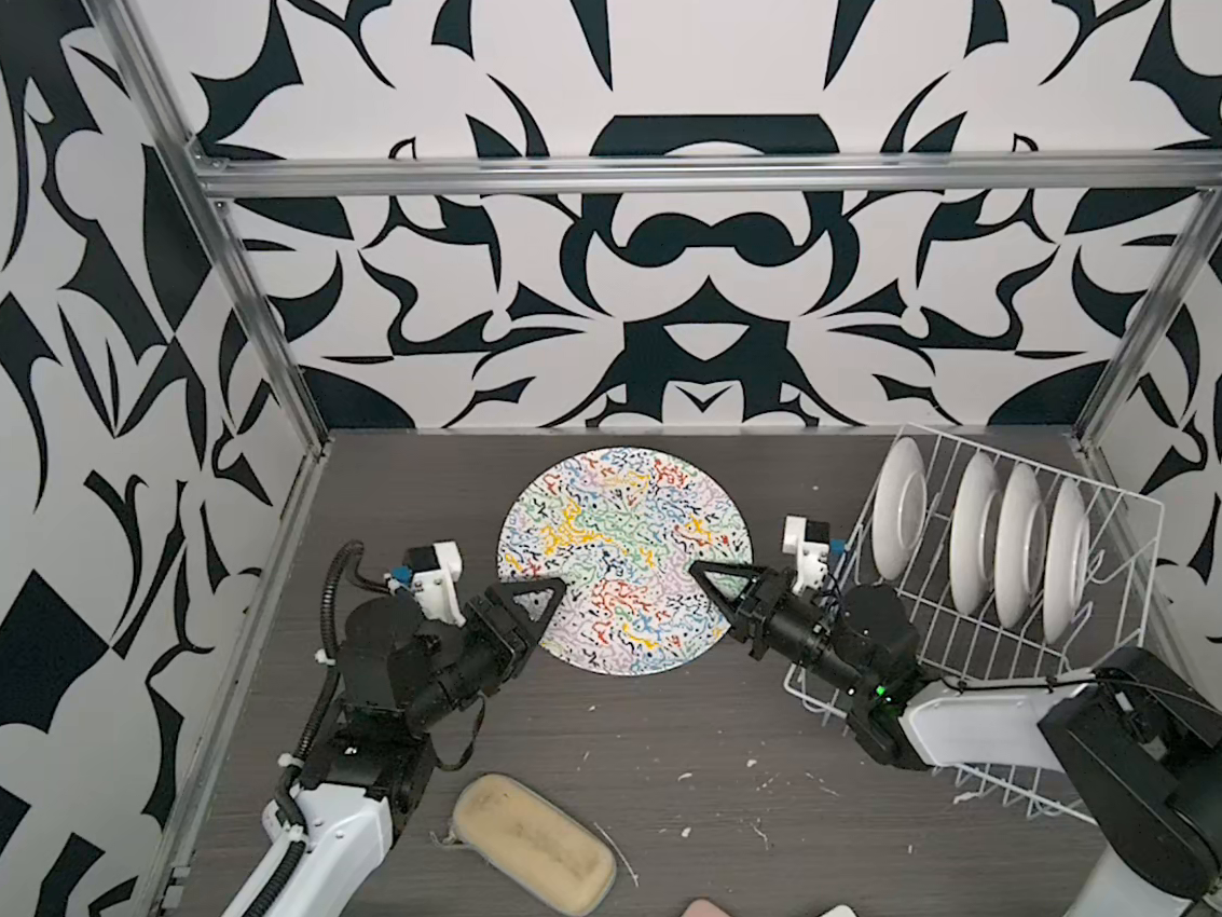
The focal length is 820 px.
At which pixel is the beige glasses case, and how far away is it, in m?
(535, 843), 0.817 m
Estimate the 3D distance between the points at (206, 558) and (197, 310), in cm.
30.1
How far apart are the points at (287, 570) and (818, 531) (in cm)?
73.5
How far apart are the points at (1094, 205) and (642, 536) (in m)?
0.708
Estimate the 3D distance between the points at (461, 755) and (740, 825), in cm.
32.6
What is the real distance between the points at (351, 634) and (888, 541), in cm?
63.0
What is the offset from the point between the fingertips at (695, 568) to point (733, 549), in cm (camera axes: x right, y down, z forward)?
4.0, -1.8, 1.0
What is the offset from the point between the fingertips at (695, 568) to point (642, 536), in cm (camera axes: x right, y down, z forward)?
-5.4, -3.2, 1.3
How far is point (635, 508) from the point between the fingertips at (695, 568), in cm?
9.0
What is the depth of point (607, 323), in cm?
114.5
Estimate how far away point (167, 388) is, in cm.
93.3
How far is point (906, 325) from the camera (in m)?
1.158
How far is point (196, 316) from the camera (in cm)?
96.2
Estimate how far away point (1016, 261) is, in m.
1.073
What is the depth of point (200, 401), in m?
1.006
